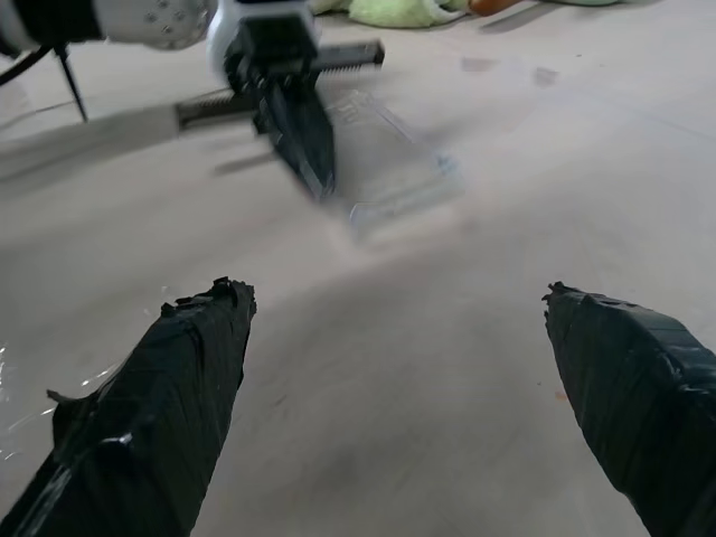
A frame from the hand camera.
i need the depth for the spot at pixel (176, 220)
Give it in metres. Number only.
0.223
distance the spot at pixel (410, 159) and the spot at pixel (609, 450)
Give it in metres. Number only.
0.193
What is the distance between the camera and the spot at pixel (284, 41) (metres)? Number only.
0.218
